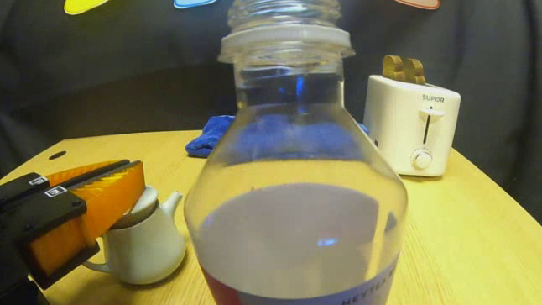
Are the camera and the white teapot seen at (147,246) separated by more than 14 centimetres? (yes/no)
Yes
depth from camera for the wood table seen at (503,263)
17.9 centimetres
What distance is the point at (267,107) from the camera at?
7.3 centimetres
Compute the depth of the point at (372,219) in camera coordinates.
5.9 centimetres
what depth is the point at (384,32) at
49.9 centimetres
